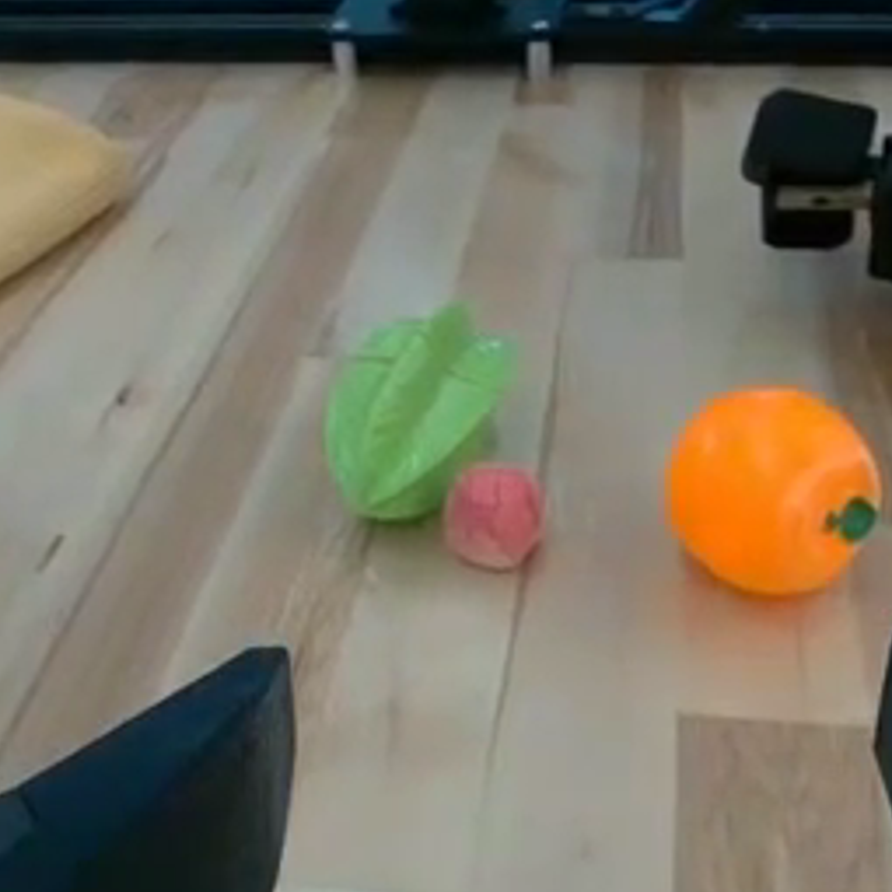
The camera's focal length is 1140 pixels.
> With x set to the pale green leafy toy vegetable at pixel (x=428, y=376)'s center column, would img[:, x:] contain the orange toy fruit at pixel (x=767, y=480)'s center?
Yes
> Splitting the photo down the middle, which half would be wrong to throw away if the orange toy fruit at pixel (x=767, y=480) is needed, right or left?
Right
